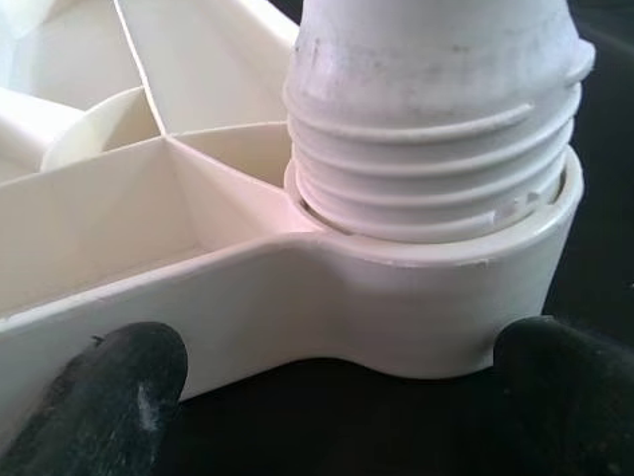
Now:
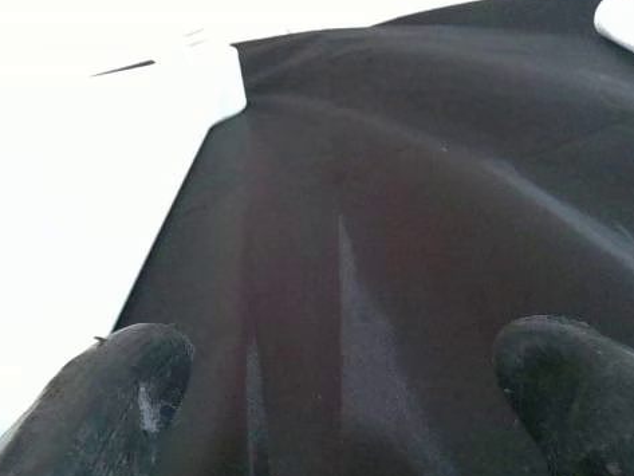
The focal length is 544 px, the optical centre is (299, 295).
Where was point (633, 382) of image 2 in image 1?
on the gripper
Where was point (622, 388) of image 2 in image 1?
on the gripper
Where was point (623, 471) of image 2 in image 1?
on the gripper
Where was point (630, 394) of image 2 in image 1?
on the gripper
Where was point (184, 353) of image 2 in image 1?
on the gripper
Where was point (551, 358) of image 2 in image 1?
on the gripper
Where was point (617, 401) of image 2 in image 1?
on the gripper
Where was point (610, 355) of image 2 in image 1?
on the gripper
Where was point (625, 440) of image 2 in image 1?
on the gripper
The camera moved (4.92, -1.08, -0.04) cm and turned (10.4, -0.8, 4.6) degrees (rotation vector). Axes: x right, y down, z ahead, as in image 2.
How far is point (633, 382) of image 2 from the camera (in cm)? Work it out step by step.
In image 1: it moves with the camera, so can't triangulate
Depth ≈ 7.2 cm
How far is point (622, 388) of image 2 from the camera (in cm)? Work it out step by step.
In image 1: it moves with the camera, so can't triangulate
Depth ≈ 7.2 cm
